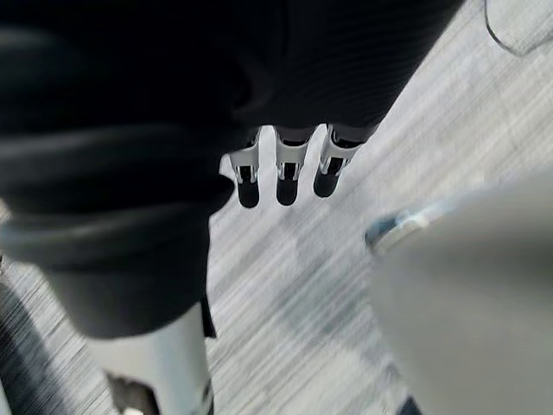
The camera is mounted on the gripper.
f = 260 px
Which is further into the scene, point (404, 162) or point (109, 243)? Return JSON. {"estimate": "point (404, 162)"}
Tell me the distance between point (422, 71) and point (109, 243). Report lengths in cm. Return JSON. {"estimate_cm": 65}
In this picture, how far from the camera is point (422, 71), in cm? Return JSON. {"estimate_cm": 52}
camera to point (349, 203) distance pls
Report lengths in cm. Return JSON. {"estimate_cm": 53}
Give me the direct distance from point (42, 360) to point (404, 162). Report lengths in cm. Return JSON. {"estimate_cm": 96}
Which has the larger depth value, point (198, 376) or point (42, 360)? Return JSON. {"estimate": "point (42, 360)"}
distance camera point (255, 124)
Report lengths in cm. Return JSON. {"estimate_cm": 7}
